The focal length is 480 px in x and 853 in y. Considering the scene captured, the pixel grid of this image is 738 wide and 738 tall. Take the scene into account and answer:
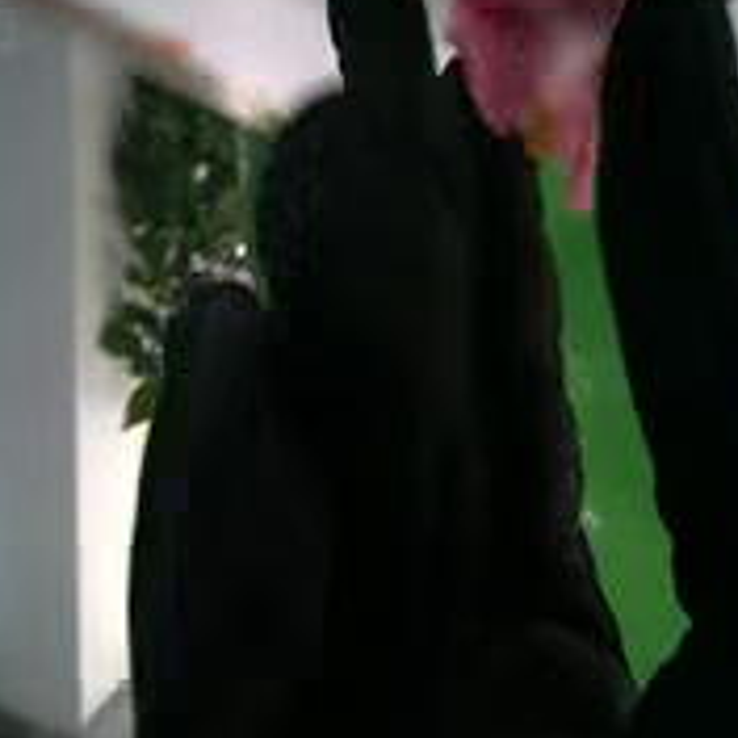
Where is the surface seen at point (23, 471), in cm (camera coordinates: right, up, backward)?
(-187.5, -31.2, -267.2)

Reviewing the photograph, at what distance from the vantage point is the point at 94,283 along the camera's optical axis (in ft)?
8.619

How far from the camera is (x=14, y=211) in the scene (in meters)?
2.554

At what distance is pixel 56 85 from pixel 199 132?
681 mm

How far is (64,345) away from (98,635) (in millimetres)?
986

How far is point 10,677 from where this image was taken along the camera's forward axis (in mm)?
2783

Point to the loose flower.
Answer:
(526,27)

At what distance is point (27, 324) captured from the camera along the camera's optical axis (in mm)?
2596

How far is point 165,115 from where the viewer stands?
2.687 meters

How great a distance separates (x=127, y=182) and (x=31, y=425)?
2.935 feet

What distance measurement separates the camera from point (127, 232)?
9.082 feet

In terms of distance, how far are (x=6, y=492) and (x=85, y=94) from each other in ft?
4.290

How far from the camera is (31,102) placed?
2488mm

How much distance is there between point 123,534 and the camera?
9.727ft

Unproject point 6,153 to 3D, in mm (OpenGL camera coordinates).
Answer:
(-1887, 636, -2535)
